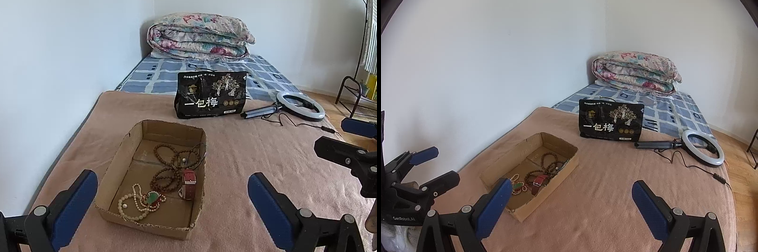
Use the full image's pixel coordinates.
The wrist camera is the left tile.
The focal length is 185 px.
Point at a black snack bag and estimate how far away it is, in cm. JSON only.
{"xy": [210, 99], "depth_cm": 57.1}
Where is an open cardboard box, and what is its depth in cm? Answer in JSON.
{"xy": [122, 153], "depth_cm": 38.3}
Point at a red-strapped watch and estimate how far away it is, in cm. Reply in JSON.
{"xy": [190, 184], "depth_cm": 30.8}
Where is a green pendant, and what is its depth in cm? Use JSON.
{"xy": [152, 198], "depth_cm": 32.4}
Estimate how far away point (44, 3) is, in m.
0.289
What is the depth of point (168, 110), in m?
0.616
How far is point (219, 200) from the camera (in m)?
0.339
